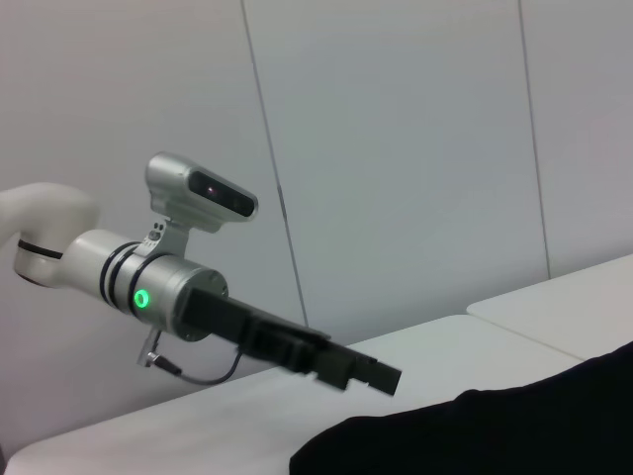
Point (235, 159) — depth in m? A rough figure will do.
0.79 metres
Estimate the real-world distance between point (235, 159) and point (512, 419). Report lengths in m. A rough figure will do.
0.46 metres
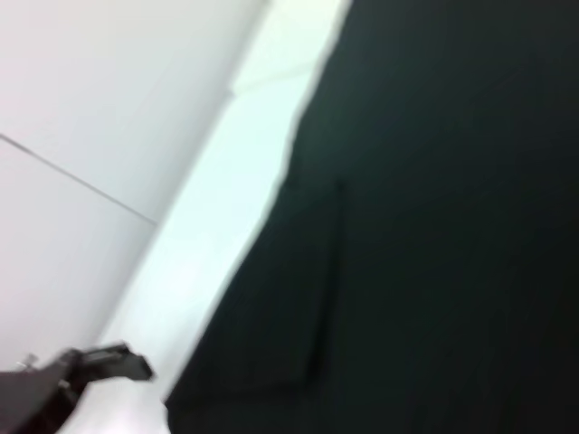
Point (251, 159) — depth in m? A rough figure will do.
0.63 metres
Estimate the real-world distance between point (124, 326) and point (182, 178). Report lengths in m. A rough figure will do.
0.26 metres
